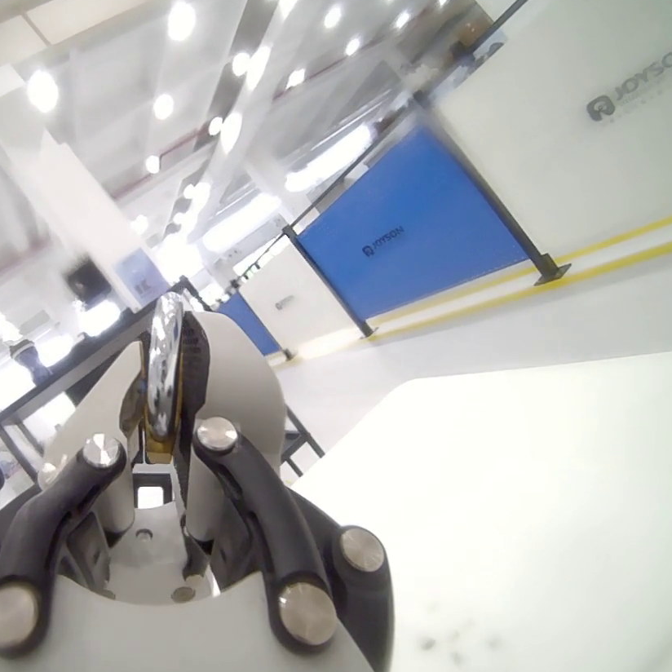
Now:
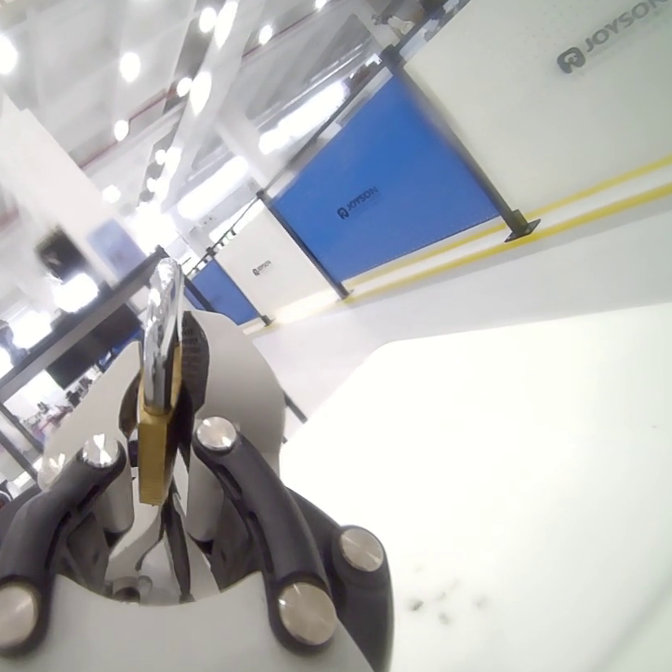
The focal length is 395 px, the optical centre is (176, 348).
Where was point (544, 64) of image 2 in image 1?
[573, 111]
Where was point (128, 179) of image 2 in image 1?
[156, 211]
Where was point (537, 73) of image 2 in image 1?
[566, 121]
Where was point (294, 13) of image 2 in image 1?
[325, 59]
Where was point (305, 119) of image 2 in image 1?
[333, 160]
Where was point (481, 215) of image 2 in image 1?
[510, 258]
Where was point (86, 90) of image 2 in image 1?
[122, 126]
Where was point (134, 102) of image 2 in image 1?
[166, 139]
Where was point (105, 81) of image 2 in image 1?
[139, 120]
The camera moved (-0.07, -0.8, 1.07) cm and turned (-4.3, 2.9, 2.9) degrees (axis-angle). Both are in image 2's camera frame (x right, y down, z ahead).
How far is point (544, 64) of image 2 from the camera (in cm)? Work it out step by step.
In image 1: (573, 111)
Lens distortion: too large to triangulate
Depth by eye: about 144.3 cm
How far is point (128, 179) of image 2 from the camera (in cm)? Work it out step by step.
In image 1: (156, 211)
Lens distortion: small
With the camera's turn undone = (156, 211) rotated by (4.3, -2.9, -2.9) degrees = (127, 178)
Disparity in x = 127 - 128 = -1 px, too small to triangulate
Depth by eye: about 508.4 cm
